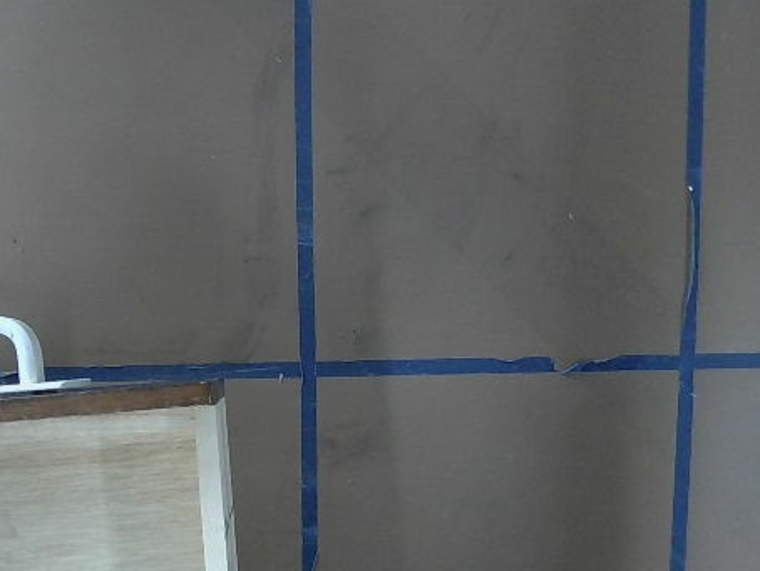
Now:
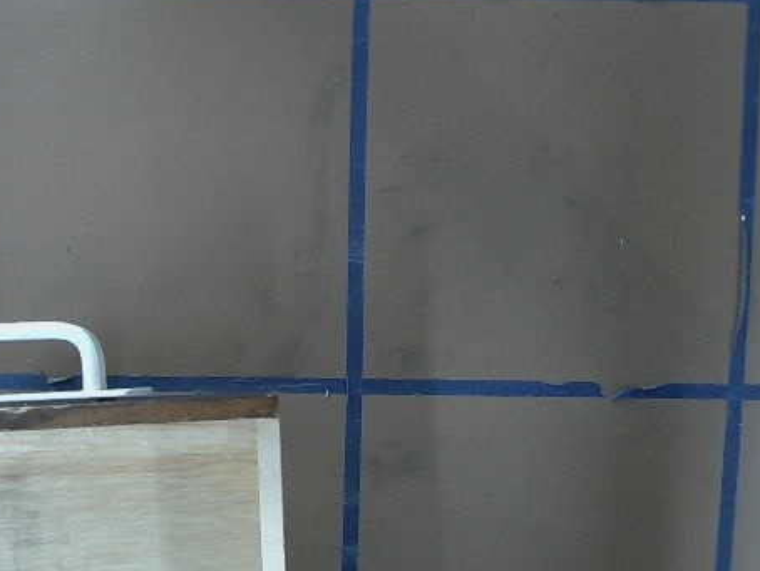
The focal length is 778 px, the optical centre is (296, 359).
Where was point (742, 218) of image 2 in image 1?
[689, 189]
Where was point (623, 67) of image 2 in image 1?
[567, 40]
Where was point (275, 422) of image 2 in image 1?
[212, 409]
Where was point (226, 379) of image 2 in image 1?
[180, 366]
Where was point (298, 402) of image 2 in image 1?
[252, 387]
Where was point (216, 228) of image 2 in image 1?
[163, 215]
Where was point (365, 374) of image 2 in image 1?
[319, 357]
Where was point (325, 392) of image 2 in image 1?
[279, 376]
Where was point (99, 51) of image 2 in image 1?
[37, 38]
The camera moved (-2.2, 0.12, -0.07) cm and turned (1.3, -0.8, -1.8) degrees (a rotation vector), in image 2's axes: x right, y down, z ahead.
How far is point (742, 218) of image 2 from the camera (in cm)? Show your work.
In image 1: (689, 189)
Lens distortion: small
Corrected for the turn = (689, 189) rotated by (-1.3, 0.8, 1.8) degrees = (706, 219)
Parallax in x = 706 - 742 = -36 px
Pixels from centre = 706 - 296 = 410 px
Depth = (focal length * move right - pixels from centre * move ahead) / parallax = (778 * (-2.2) - 410 * (-0.07)) / (-36) = (-1711.6 - (-28.7)) / (-36) = -1682.9 / (-36) = 46.7 cm
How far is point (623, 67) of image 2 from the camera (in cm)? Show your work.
In image 1: (567, 40)
Lens distortion: small
Corrected for the turn = (567, 40) rotated by (-1.3, 0.8, 1.8) degrees = (586, 68)
Parallax in x = 586 - 623 = -37 px
Pixels from centre = 586 - 296 = 290 px
Depth = (focal length * move right - pixels from centre * move ahead) / parallax = (778 * (-2.2) - 290 * (-0.07)) / (-37) = (-1711.6 - (-20.3)) / (-37) = -1691.3 / (-37) = 45.7 cm
